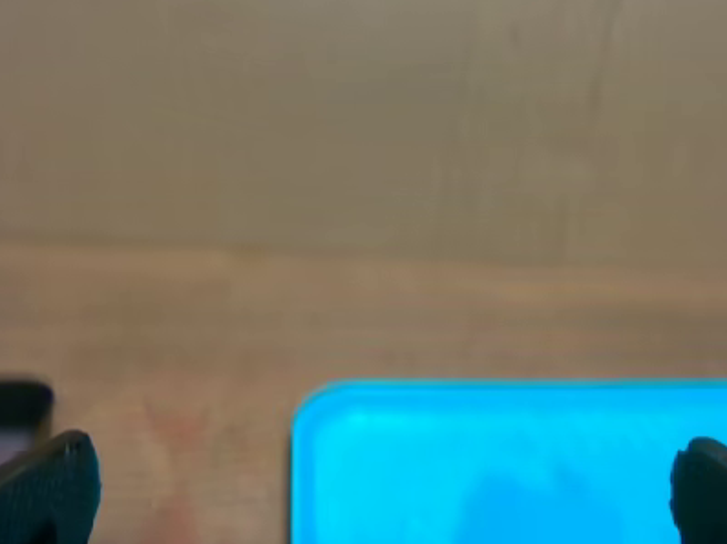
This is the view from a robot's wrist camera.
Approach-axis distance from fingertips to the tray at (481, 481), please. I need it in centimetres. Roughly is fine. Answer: 20
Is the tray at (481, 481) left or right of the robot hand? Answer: right
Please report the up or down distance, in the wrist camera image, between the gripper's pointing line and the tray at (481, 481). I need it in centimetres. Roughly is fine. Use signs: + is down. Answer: 22
